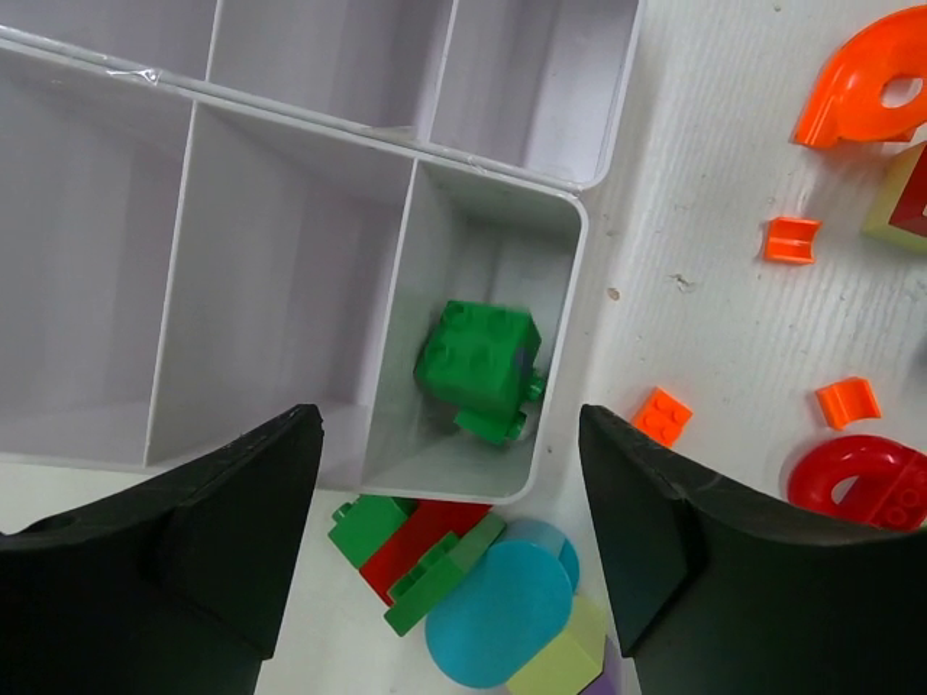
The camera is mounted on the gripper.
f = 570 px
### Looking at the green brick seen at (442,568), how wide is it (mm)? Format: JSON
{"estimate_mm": 14}

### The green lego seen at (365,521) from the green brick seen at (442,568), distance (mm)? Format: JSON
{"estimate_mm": 51}

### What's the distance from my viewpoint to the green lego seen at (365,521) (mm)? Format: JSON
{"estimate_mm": 223}

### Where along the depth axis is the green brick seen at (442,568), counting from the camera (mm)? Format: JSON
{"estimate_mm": 183}

